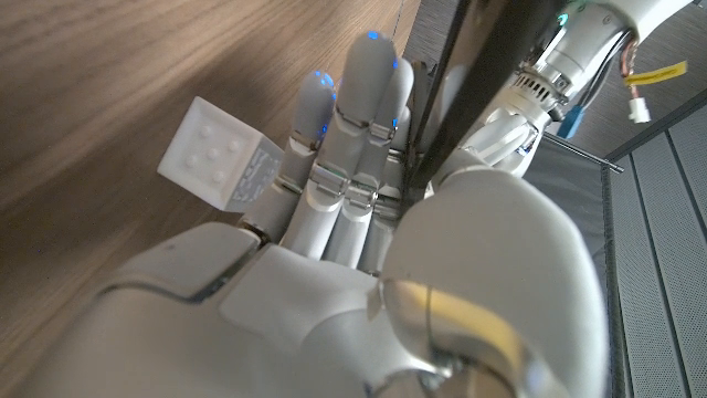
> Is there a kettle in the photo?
No, there is no kettle in view.
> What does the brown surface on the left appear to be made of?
It appears to be made of wood or a wood-effect laminate.
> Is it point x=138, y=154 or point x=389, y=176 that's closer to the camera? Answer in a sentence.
Point x=389, y=176 is closest.
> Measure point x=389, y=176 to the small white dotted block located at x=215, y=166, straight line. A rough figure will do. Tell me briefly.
~5 inches
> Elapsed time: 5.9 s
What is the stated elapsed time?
5.9 seconds
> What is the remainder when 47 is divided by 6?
The remainder is 5.
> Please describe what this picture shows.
The picture shows a pale robotic hand with jointed fingers beside a white block with raised dots on a brown wood-grain surface, with cables and other equipment in the background.
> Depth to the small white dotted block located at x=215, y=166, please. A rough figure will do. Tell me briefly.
6 inches, roughly.
